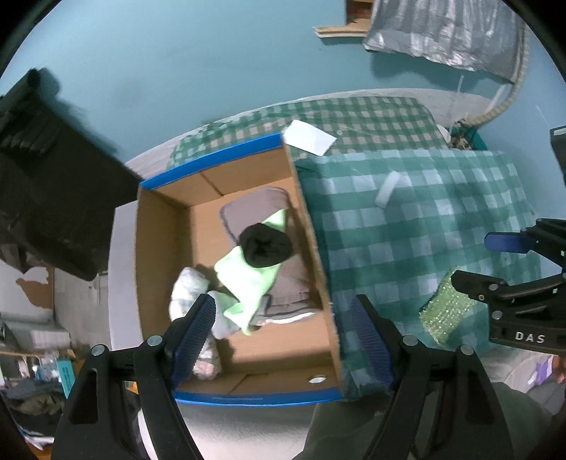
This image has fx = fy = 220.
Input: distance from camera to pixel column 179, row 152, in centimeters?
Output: Approximately 82.8 cm
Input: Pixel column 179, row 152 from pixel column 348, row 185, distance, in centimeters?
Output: Approximately 80.5 cm
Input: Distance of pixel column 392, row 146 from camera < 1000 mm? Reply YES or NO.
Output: YES
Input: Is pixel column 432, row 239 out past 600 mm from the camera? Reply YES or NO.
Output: NO
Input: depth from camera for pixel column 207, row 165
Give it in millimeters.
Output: Approximately 271 mm
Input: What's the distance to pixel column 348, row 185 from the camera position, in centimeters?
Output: Approximately 32.8 cm
